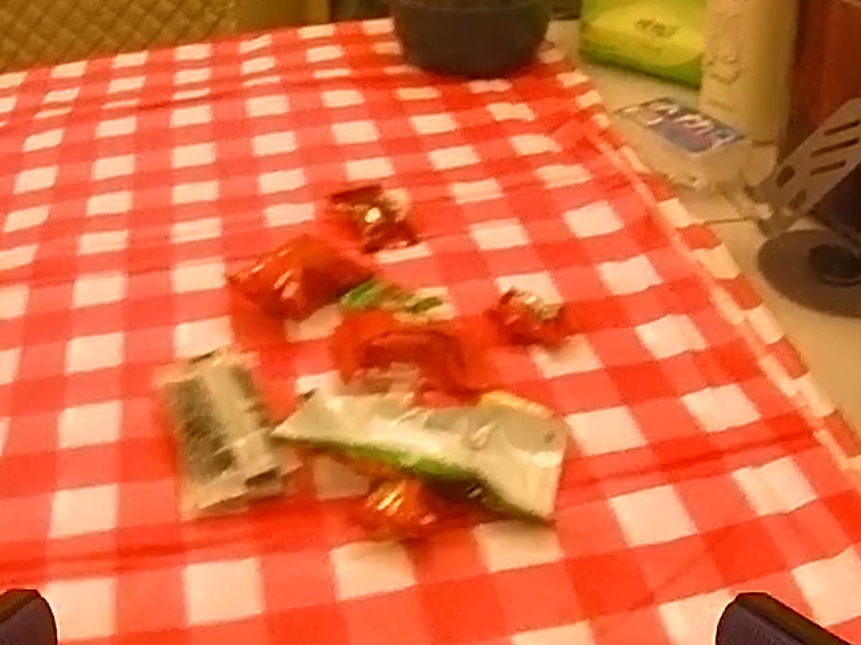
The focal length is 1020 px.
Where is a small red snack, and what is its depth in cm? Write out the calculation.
Pixel: (301, 271)
Endpoints: (253, 302), (348, 252)
Size in pixels = √((348 − 253)² + (302 − 252)²) = 107 px
True size ≈ 5.5 cm
Distance = focal length × true size ÷ size in pixels = 1020 × 5.5 ÷ 107 = 52.4 cm
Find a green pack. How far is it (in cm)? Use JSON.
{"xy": [641, 19], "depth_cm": 74.6}
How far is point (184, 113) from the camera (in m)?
0.721
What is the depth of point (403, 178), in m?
0.626
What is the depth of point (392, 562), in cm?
37.3
